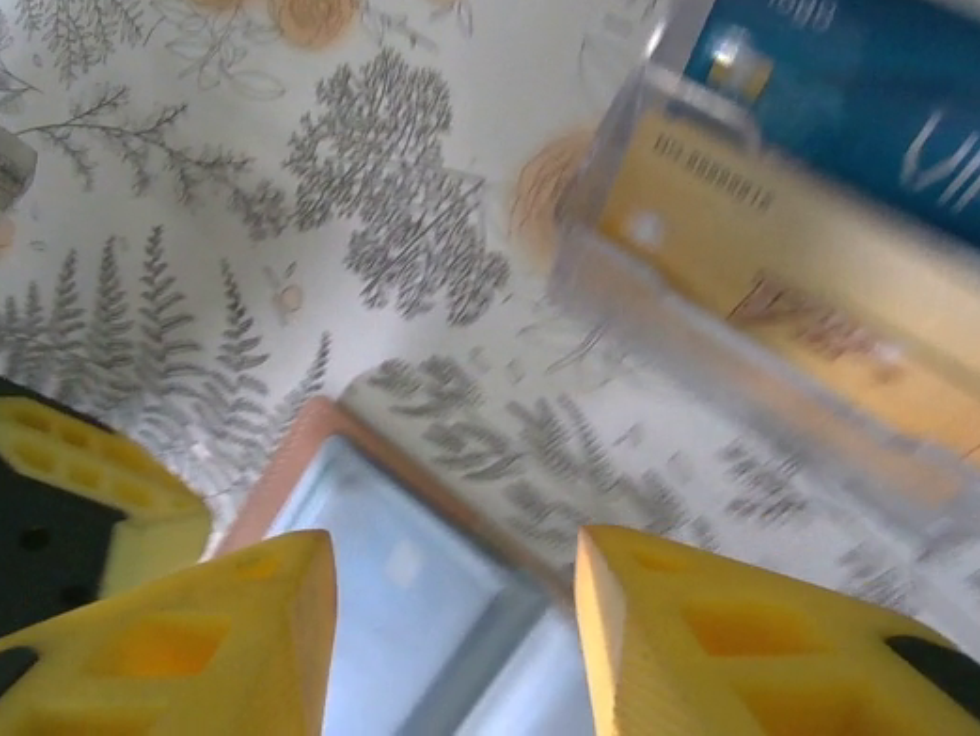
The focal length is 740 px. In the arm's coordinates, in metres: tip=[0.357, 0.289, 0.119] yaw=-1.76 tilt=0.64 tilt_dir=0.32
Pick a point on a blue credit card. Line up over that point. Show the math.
Blue credit card: at (907, 100)
Where the gripper would land: (587, 461)
Gap right in the picture: about 0.066 m
Gap up in the picture: about 0.069 m
Picture right, in the arm's axes = (cos(yaw), sin(yaw)) = (cos(-1.76), sin(-1.76)) = (-0.188, -0.982)
Picture up, in the arm's axes = (-sin(yaw), cos(yaw)) = (0.982, -0.188)
Move = gap right * picture right + gap up * picture up = 0.066 * (-0.188, -0.982) + 0.069 * (0.982, -0.188) = (0.055, -0.078) m
Goal = tip + move = (0.357, 0.289) + (0.055, -0.078) = (0.412, 0.211) m
Length of the move = sqrt(0.055^2 + (-0.078)^2) = 0.095 m
Lined up already (within 0.02 m)? 0.095 >= 0.02, so no
